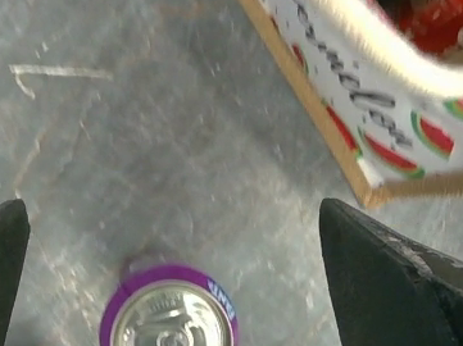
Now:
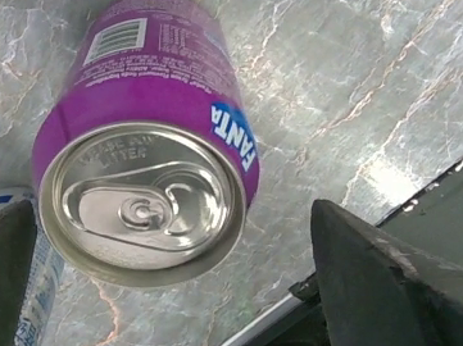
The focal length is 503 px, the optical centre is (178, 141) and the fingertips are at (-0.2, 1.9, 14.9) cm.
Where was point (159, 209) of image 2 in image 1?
[182, 340]
